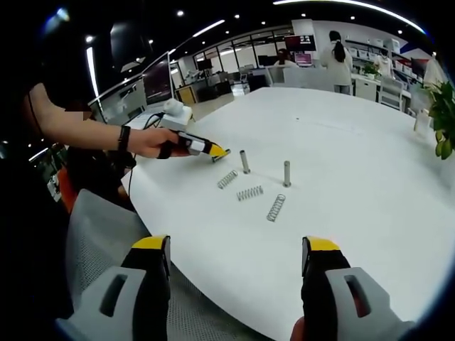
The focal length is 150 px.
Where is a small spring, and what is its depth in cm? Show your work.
Pixel: (225, 181)
Edge pixels: (218, 187), (236, 171)
Span in pixels = √((236 − 218)² + (187 − 171)²) = 24 px
Physical span ≈ 5.6 cm
Distance from the camera = focal length × physical span ÷ span in pixels = 150 × 5.6 ÷ 24 = 35.0 cm
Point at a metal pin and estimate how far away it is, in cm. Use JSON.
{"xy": [247, 170], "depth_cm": 34.6}
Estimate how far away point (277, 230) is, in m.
0.23
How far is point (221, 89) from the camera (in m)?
4.64
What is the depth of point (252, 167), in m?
0.36
